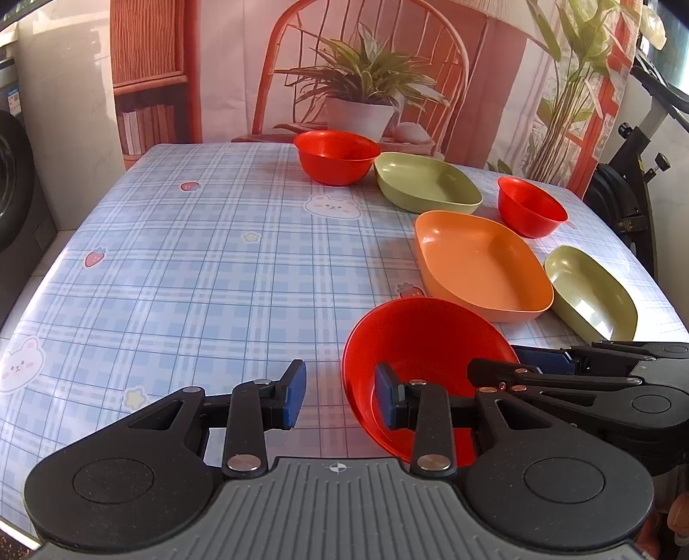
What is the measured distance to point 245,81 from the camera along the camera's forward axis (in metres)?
0.49

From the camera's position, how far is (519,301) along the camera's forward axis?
0.988 feet

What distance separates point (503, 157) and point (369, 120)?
340 millimetres

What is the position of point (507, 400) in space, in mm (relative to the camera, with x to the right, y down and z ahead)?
(48, 33, 81)

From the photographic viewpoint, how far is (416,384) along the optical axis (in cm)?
9.8

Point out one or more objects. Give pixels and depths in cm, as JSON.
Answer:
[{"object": "orange plate", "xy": [482, 263], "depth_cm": 33.2}]

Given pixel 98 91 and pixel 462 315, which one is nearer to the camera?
pixel 462 315

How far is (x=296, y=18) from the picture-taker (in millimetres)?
411

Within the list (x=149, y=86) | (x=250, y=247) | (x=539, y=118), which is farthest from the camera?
(x=539, y=118)

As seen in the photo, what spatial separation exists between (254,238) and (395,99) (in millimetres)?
440

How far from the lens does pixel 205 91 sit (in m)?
0.49

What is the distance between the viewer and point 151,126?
0.52 meters

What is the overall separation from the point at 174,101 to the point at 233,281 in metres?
0.48

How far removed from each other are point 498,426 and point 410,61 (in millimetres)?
628

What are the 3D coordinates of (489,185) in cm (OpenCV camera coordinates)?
(24.9, -17.1, 48.7)

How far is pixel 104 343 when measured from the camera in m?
0.20

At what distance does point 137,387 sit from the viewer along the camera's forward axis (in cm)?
18.1

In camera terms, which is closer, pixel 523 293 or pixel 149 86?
pixel 523 293
